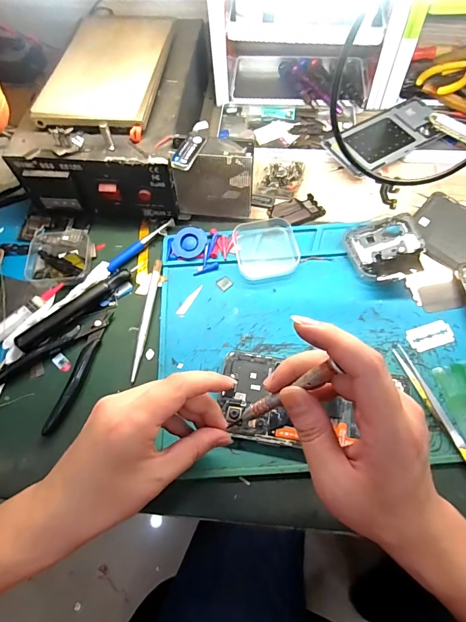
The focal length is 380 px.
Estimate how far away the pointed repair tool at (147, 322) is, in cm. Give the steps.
Opposite edges: (159, 260), (131, 385)
Real span across the view ≈ 12.7 cm
Span in the image = √((159 − 131)² + (385 − 260)²) = 128 px
Distance = focal length × real span / span in the image = 380 × 12.7 / 128 = 37.7 cm
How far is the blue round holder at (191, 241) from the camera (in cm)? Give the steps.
Opposite edges: (170, 243), (206, 243)
Real span across the view ≈ 3.9 cm
Span in the image = 206 − 170 = 36 px
Distance = focal length × real span / span in the image = 380 × 3.9 / 36 = 41.2 cm
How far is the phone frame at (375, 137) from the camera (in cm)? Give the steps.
Opposite edges: (334, 159), (433, 110)
Real span across the view ≈ 13.6 cm
Span in the image = √((433 − 334)² + (159 − 110)²) = 110 px
Distance = focal length × real span / span in the image = 380 × 13.6 / 110 = 47.0 cm
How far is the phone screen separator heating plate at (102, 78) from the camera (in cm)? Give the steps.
Opposite edges: (32, 119), (172, 22)
Real span across the view ≈ 18.2 cm
Span in the image = √((172 − 32)² + (119 − 22)²) = 170 px
Distance = focal length × real span / span in the image = 380 × 18.2 / 170 = 40.7 cm
